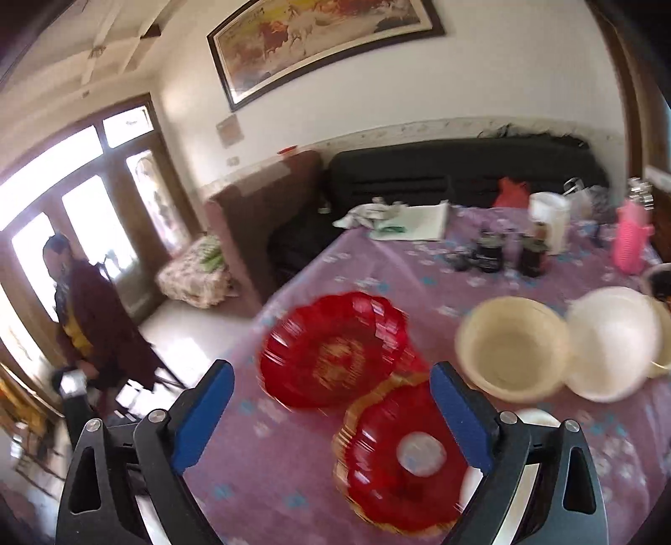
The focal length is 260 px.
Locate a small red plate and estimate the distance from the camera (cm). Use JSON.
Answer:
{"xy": [399, 473], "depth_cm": 19.8}

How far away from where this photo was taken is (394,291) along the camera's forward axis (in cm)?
43.9

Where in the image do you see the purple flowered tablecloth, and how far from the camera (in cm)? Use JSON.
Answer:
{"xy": [268, 465], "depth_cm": 24.0}

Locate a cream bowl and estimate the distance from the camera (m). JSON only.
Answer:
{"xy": [513, 345], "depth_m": 0.269}

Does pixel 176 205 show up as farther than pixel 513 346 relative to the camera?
Yes

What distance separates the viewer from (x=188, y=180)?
269.5 centimetres

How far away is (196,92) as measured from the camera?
5.993 ft

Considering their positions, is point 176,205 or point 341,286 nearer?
point 341,286

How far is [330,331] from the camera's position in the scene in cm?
39.0

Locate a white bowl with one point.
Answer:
(614, 342)

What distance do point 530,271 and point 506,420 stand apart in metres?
0.41

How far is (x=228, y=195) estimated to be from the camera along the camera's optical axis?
1.22 meters

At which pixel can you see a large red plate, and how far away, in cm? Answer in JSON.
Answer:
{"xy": [335, 356], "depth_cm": 35.7}

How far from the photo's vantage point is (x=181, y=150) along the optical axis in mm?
2456

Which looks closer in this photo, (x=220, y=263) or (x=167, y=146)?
(x=220, y=263)

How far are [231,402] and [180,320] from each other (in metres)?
2.21

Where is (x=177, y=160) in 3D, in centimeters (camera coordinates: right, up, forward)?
(-196.5, 164.7, 256.3)

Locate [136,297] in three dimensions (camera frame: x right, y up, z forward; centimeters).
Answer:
(-227.8, -9.6, 237.6)

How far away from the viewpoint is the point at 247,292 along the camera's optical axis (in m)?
1.58

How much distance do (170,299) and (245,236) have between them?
1.87 metres

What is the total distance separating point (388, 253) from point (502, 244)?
0.25 metres

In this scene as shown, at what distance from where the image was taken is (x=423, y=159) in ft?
4.34
